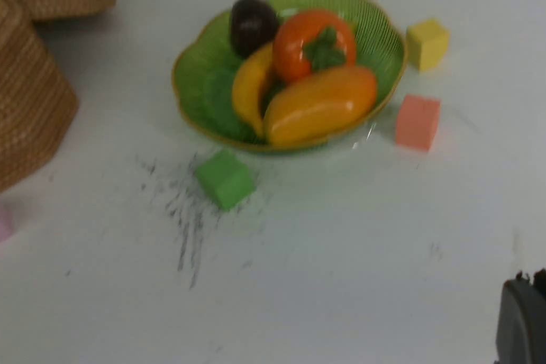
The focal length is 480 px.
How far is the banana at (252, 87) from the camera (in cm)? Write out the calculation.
True size: about 3.6 cm
Edge pixels: (232, 84), (267, 90)
Size in pixels = sqrt((267 - 232)^2 + (90 - 84)^2) = 36 px
Depth = focal length * true size / size in pixels = 480 * 3.6 / 36 = 48.0 cm
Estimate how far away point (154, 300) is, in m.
0.403
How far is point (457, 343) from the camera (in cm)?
35.8
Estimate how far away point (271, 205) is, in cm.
45.4
